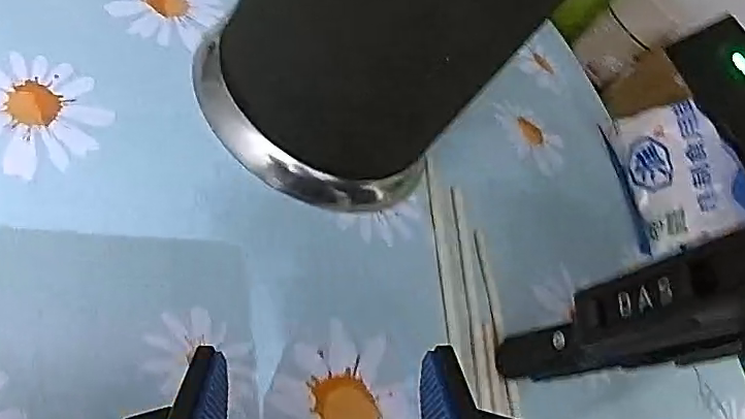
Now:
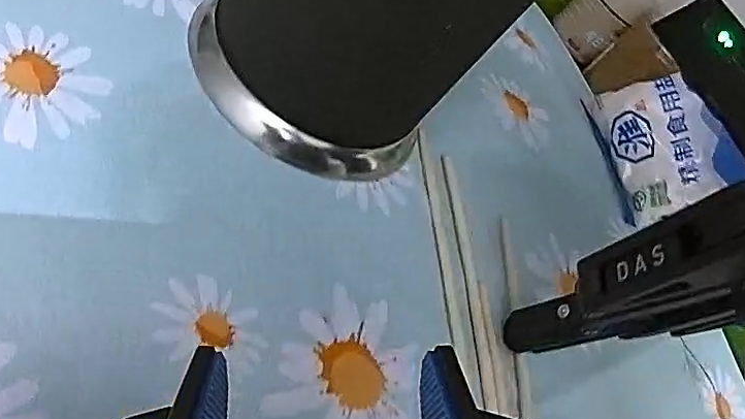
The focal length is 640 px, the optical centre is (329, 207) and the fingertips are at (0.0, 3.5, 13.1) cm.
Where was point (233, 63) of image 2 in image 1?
[235, 93]
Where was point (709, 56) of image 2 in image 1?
[724, 82]
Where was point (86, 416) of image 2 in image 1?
out of view
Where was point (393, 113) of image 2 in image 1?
[397, 141]
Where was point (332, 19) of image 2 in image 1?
[331, 50]
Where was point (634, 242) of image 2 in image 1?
[639, 276]
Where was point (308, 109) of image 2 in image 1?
[309, 140]
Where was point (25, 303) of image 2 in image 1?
[19, 334]
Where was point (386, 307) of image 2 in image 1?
[384, 341]
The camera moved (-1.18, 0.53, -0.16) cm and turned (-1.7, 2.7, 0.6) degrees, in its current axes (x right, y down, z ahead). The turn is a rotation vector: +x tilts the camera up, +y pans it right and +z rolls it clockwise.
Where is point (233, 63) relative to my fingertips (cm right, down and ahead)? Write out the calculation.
Match in image 1: (235, 93)
Lens distortion: small
With the camera's turn undone = (235, 93) rotated by (1.7, -2.7, -0.6) degrees = (202, 73)
Shift in x = 202 - 233 = -31 px
Pixels from centre = 202 - 329 = -127 px
Depth = (focal length × move right - pixels from centre × move ahead) / shift = (640 × (-1.18) - (-127) × (-0.16)) / (-31) = (-755.2 - 20.32) / (-31) = -775.52 / (-31) = 25.0 cm
Right of the camera ≈ -3.8 cm
Down from the camera ≈ -5.8 cm
From the fingertips = (right, down, depth) - fingertips = (-3.8, -5.8, 25.0) - (0.0, 3.5, 13.1) = (-3.8, -9.3, 11.9) cm
If I closed now, would that point be between the fingertips? no
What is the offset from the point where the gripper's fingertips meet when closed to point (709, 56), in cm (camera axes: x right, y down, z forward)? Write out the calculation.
Match in image 1: (724, 82)
Lens distortion: too large to triangulate
Depth ≈ 18.6 cm
Right of the camera ≈ 13.0 cm
Down from the camera ≈ -5.2 cm
From the fingertips = (right, down, depth) - fingertips = (13.0, -5.2, 18.6) - (0.0, 3.5, 13.1) = (13.0, -8.7, 5.5) cm
If I closed now, would that point be between the fingertips? no
